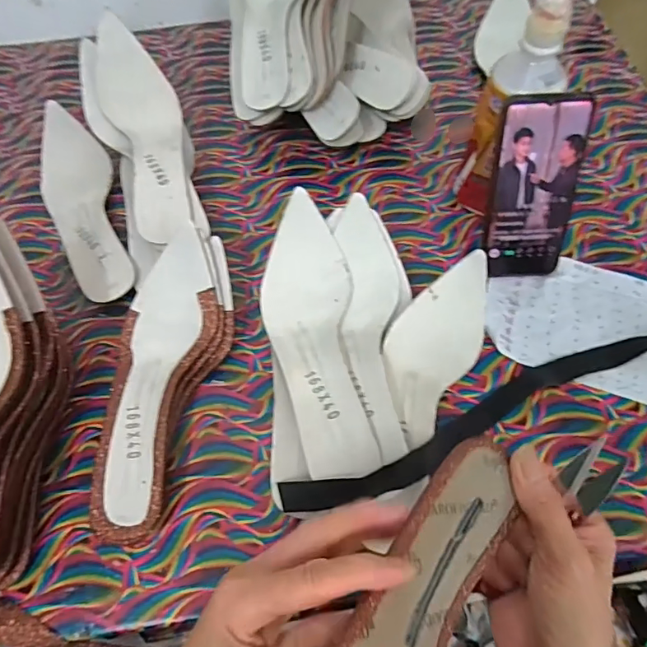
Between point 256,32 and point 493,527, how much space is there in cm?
54.1

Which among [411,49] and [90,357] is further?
[411,49]

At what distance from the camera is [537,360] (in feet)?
1.465

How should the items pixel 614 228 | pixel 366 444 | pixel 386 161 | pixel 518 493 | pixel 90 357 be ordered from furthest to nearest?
pixel 386 161, pixel 614 228, pixel 90 357, pixel 366 444, pixel 518 493

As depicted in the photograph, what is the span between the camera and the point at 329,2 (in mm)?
540

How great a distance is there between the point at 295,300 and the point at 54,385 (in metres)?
0.210

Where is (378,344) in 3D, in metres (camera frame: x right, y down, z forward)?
(0.047, 0.018, 0.418)

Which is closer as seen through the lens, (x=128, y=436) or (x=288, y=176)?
(x=128, y=436)

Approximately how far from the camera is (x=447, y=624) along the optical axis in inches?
9.46

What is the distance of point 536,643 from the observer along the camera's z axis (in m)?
0.254

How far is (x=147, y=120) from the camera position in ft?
1.723

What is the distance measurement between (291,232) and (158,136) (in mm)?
212

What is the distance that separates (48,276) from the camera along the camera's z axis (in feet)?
1.652

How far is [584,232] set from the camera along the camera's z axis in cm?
51.8

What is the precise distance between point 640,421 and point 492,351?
135 mm

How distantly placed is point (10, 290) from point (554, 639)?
416 millimetres

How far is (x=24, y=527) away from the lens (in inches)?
14.60

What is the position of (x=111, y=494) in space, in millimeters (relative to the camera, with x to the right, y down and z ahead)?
(-160, 129, 370)

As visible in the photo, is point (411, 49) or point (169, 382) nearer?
point (169, 382)

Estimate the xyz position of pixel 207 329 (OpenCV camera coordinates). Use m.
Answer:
(-0.104, 0.006, 0.435)

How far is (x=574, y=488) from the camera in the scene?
29.5 cm

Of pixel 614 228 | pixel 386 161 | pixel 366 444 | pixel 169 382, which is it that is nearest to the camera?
pixel 366 444

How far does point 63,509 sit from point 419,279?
38.0 centimetres
